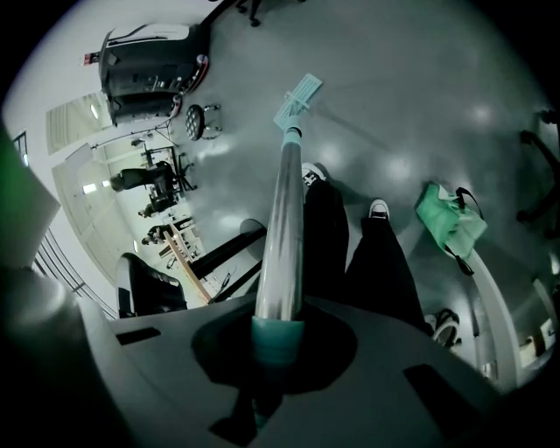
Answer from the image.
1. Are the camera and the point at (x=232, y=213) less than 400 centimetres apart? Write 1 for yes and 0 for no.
1
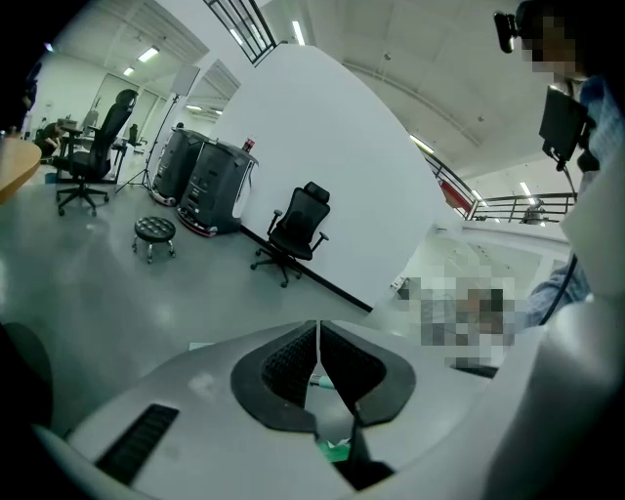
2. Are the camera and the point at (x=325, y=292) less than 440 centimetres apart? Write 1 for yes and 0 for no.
1
